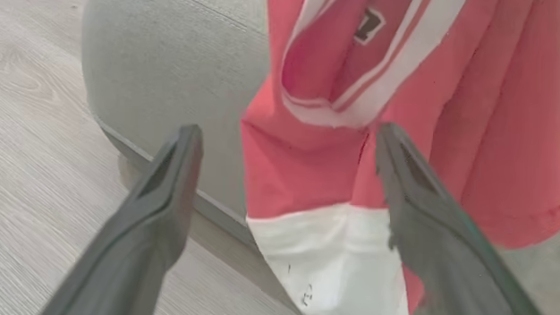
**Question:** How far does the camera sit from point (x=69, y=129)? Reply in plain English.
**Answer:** Looking through the camera, point (x=69, y=129) is about 73.5cm away.

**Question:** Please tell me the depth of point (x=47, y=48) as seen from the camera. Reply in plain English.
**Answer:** Point (x=47, y=48) has a depth from the camera of 87.0cm.

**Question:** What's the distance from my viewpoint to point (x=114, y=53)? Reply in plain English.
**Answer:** Point (x=114, y=53) sits 50.9cm from the camera.

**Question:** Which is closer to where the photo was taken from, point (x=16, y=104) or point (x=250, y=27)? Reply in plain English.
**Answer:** Of point (x=250, y=27) and point (x=16, y=104), the one nearer the lens is point (x=250, y=27).

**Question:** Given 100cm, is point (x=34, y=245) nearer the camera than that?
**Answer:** Yes.

